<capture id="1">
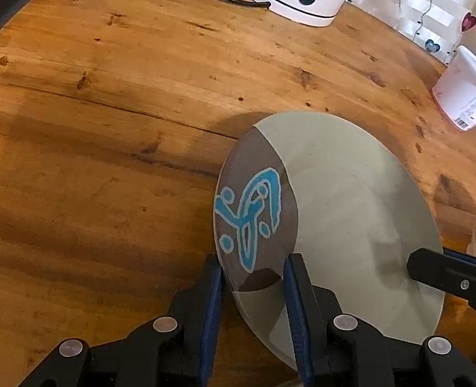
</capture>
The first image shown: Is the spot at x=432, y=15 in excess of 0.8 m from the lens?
No.
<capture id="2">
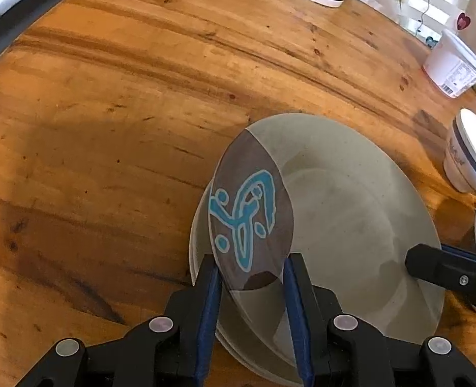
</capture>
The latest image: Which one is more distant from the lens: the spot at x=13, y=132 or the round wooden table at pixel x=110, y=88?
The round wooden table at pixel x=110, y=88.
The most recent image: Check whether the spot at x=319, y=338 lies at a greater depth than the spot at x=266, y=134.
No.
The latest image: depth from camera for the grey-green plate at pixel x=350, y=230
Around 0.159 m.
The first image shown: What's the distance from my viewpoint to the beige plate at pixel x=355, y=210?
Around 0.165 m.
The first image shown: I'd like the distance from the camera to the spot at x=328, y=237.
Around 0.153 m.
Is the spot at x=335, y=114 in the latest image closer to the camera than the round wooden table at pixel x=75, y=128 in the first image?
No.
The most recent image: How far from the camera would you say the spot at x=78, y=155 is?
Around 0.168 m.
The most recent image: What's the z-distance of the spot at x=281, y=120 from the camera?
Around 0.159 m.
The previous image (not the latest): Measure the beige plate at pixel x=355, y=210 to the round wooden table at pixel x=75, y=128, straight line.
Around 0.170 m.
